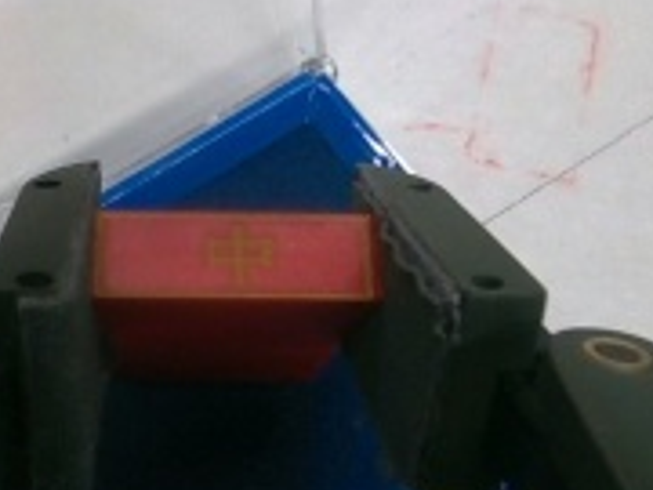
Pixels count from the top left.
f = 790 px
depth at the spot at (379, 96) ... 18 centimetres
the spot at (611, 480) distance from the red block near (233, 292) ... 5 centimetres
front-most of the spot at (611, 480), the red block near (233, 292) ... the spot at (611, 480)
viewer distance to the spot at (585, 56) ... 19 centimetres
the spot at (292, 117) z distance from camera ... 16 centimetres
